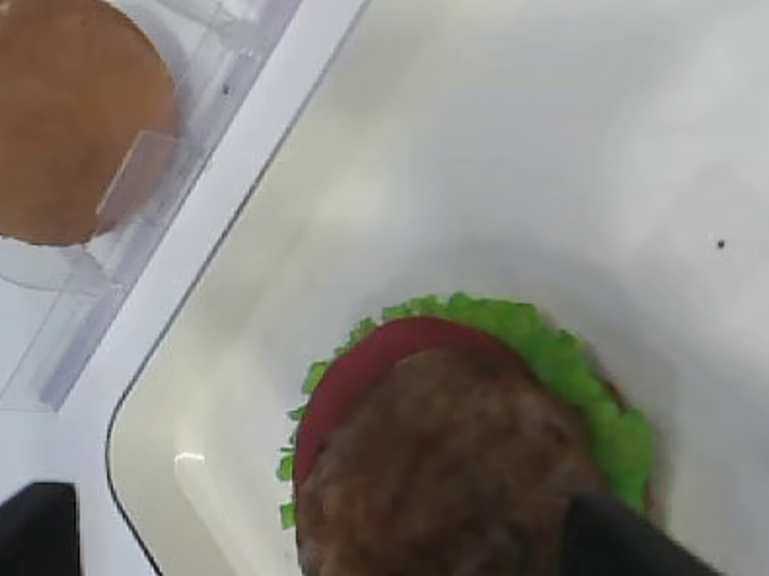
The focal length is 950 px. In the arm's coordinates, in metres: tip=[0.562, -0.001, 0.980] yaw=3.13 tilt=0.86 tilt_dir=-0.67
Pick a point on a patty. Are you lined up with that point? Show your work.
Patty: pixel (435, 497)
Going straight down, the gripper lands at: (749, 491)
Gap right in the picture ≈ -0.062 m
Gap up in the picture ≈ -0.002 m
Picture right, in the arm's axes = (cos(yaw), sin(yaw)) = (cos(3.13), sin(3.13)) = (-1.000, 0.012)
Picture up, in the arm's axes = (-sin(yaw), cos(yaw)) = (-0.012, -1.000)
Move = gap right × picture right + gap up × picture up = -0.062 × (-1.000, 0.012) + (-0.002) × (-0.012, -1.000) = (0.062, 0.001) m
Target = tip + move = (0.562, -0.001) + (0.062, 0.001) = (0.624, 0.000) m
Length of the move = √(0.062² + 0.001²) = 0.062 m
Lined up (within 0.02 m)? 0.062 ≥ 0.02, so no
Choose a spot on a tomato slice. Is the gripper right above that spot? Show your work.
Tomato slice: pixel (361, 368)
Going straight down, the gripper lands at: (749, 491)
Gap right in the picture ≈ -0.095 m
Gap up in the picture ≈ 0.033 m
Picture right, in the arm's axes = (cos(yaw), sin(yaw)) = (cos(3.13), sin(3.13)) = (-1.000, 0.012)
Picture up, in the arm's axes = (-sin(yaw), cos(yaw)) = (-0.012, -1.000)
Move = gap right × picture right + gap up × picture up = -0.095 × (-1.000, 0.012) + 0.033 × (-0.012, -1.000) = (0.095, -0.034) m
Target = tip + move = (0.562, -0.001) + (0.095, -0.034) = (0.657, -0.035) m
Length of the move = √(0.095² + (-0.034)²) = 0.101 m
Lined up (within 0.02 m)? 0.101 ≥ 0.02, so no
